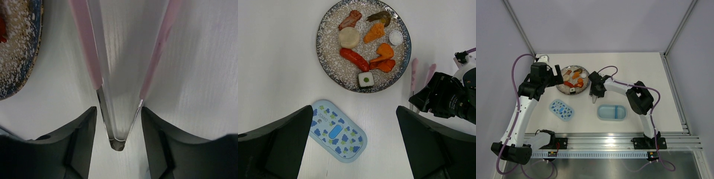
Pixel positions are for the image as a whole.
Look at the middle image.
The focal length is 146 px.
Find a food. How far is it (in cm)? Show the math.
Position in the image: (357, 59)
Opposite edges: (341, 48), (369, 69)
Size in the image = sqrt((369 - 341)**2 + (69 - 48)**2) = 35 px
Real size ~ 9.2 cm
Depth = focal length * real size / size in the image = 146 * 9.2 / 35 = 38.4 cm
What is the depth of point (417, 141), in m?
0.102
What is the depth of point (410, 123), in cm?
11.6
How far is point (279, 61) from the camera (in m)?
0.383
